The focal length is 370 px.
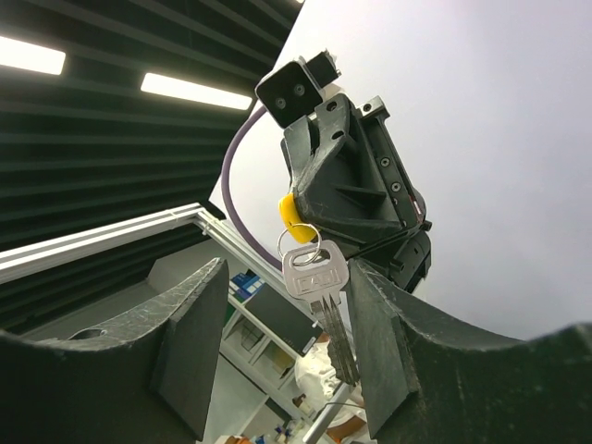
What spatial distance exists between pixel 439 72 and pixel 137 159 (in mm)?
2815

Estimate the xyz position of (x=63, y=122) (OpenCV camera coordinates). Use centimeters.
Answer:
(-143.7, -61.1, 224.4)

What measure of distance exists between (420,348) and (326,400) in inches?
48.48

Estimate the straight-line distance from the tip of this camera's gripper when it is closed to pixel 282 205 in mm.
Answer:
28

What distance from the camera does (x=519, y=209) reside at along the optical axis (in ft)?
2.042

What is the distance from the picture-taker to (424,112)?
65.0 centimetres

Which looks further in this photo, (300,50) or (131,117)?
(131,117)

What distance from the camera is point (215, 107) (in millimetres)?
3227

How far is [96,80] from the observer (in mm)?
2170

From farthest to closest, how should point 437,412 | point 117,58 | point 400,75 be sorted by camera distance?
point 117,58, point 400,75, point 437,412

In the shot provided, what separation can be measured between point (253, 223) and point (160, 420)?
2.512 feet

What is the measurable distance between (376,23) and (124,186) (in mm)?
2956

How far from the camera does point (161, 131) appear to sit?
2977 mm

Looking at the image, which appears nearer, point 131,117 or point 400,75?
point 400,75

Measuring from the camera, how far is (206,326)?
0.108 meters

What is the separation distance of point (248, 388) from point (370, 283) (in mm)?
3424

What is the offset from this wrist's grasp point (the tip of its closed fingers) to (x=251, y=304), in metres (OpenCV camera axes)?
(-0.115, 0.212, 0.852)

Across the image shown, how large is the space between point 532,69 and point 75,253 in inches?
31.50

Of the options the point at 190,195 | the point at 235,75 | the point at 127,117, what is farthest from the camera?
the point at 190,195

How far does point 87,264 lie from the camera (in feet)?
10.192

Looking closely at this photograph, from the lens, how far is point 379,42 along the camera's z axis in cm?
65.6

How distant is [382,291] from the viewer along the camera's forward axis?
104mm

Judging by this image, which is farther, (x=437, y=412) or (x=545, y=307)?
(x=545, y=307)

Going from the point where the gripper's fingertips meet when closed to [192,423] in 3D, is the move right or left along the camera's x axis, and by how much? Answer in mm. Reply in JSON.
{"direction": "left", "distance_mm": 23}

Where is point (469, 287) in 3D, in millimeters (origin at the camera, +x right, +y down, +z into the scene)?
(329, 125, 680)

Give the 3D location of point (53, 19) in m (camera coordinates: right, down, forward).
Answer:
(-1.177, -0.981, 1.758)

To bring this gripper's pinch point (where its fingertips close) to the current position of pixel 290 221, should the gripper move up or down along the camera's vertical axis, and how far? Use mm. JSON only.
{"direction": "up", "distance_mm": 18}
